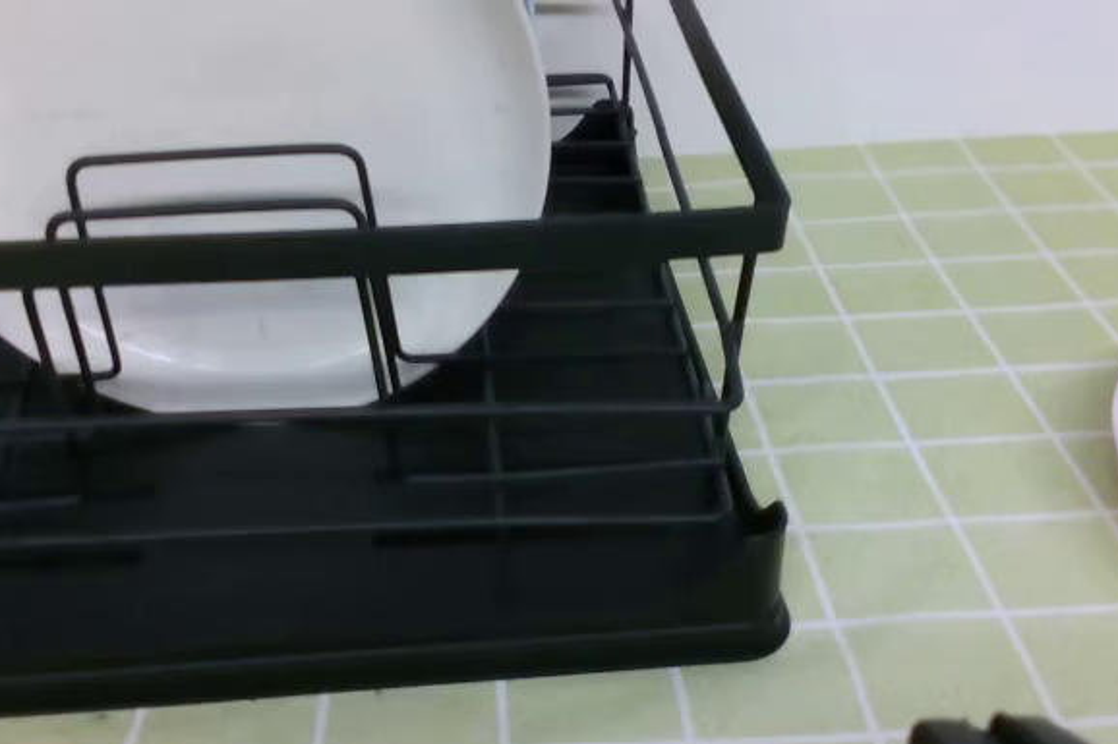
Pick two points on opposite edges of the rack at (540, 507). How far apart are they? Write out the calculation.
Real size ≈ 15.5 cm
Edges: (323, 145), (365, 686)
Size in the image = sqrt((365 - 323)^2 + (686 - 145)^2) = 543 px
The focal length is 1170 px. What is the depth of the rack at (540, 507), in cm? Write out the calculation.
Distance from the camera = focal length * real size / size in the image = 1170 * 15.5 / 543 = 33.4 cm
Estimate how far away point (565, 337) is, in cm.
43.7
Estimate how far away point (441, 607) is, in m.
0.33
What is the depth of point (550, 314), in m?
0.45
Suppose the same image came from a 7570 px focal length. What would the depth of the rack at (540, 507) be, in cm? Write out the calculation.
Distance from the camera = focal length * real size / size in the image = 7570 * 15.5 / 543 = 216.1 cm
